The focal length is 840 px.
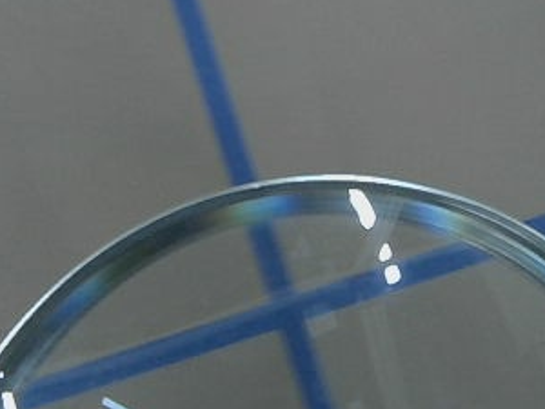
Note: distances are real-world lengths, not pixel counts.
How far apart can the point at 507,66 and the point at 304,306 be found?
0.409 feet

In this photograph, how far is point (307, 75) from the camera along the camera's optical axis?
0.334m

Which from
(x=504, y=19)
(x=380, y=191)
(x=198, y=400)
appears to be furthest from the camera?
(x=504, y=19)

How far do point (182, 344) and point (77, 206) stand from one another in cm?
6.9

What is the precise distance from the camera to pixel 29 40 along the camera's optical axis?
0.339 meters

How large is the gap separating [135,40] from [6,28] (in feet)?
0.172

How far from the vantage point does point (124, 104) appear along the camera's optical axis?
1.101 ft

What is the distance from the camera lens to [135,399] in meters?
0.311

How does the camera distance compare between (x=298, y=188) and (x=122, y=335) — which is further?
(x=122, y=335)

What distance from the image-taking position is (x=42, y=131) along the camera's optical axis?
1.103 feet

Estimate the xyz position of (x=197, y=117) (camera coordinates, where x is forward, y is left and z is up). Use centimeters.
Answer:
(33.4, 3.0, 3.5)

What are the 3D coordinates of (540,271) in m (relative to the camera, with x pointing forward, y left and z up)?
(0.214, -0.068, -0.017)

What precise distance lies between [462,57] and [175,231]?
0.165 m

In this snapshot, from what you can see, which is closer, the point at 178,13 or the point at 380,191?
the point at 380,191

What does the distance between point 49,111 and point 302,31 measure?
0.346 ft

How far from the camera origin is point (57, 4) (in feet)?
1.114

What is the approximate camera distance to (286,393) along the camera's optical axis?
31.1 cm

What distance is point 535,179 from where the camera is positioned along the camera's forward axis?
1.075ft

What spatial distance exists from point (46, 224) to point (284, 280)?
96mm

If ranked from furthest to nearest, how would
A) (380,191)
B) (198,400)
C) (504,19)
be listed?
(504,19)
(198,400)
(380,191)

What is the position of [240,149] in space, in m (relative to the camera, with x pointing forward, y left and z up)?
(0.333, 0.013, 0.022)

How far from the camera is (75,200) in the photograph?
0.334 m
